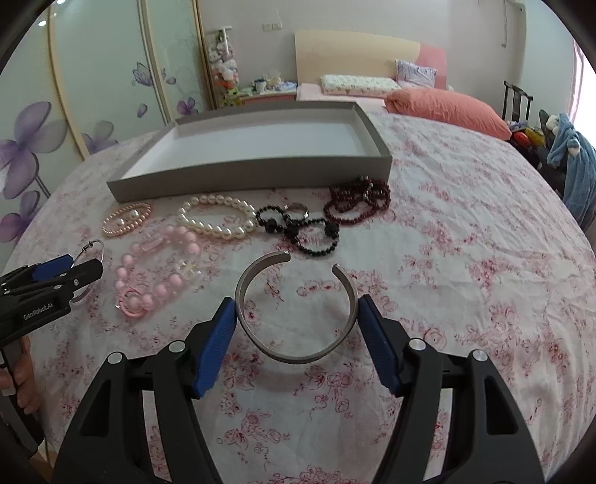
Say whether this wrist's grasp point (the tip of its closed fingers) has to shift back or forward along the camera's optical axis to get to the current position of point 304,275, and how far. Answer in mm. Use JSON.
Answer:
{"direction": "forward", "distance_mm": 23}

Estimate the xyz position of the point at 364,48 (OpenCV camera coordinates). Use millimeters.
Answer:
(614, -1775, 1491)

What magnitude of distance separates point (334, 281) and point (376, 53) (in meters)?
2.340

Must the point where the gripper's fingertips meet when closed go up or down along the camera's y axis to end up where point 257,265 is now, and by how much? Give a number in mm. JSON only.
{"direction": "up", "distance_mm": 22}

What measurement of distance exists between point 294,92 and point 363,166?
1900 mm

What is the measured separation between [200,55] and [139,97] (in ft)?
3.398

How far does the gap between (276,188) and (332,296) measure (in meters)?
0.124

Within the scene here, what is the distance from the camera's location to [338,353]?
11.6cm

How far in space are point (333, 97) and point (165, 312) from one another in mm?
1796

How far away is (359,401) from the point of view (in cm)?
9.6

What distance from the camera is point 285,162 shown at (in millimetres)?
193

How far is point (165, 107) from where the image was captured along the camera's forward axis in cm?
126.2

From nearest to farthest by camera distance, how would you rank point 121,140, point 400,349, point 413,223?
point 400,349 < point 413,223 < point 121,140

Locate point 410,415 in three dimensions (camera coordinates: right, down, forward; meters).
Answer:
(0.030, 0.047, 0.043)

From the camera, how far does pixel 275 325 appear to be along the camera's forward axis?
0.427 feet

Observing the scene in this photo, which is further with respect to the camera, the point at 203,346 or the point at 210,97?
the point at 210,97

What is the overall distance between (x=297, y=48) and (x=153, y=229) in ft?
7.287

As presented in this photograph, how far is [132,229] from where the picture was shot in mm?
200

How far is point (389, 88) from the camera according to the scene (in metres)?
1.430

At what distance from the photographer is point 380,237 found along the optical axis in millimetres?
171

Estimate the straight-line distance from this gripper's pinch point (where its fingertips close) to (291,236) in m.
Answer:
0.059

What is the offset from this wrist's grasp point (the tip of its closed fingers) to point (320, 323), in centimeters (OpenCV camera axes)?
(1.2, 1.2, 0.0)

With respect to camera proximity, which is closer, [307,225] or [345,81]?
[307,225]

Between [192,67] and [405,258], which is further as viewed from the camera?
[192,67]

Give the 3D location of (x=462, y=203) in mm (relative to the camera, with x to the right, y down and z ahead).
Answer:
(173, -41, 194)

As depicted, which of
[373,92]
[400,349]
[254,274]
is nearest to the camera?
[400,349]

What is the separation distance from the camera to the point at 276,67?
1746mm
